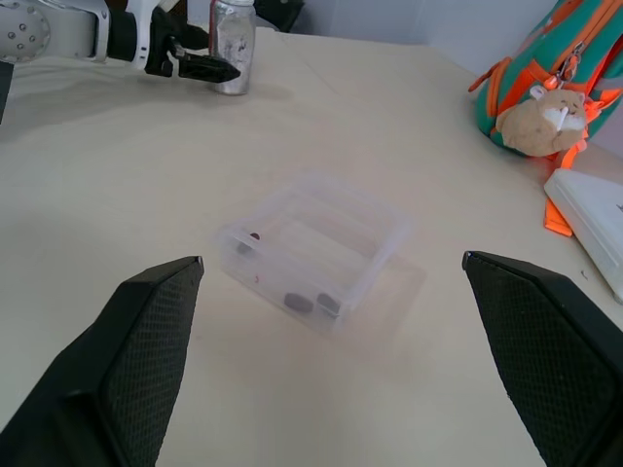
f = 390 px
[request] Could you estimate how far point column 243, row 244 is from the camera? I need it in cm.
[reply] 25.9 cm, roughly.
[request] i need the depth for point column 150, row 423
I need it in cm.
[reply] Looks like 6.8 cm.
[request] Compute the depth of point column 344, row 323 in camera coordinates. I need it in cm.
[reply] Looks like 25.2 cm.
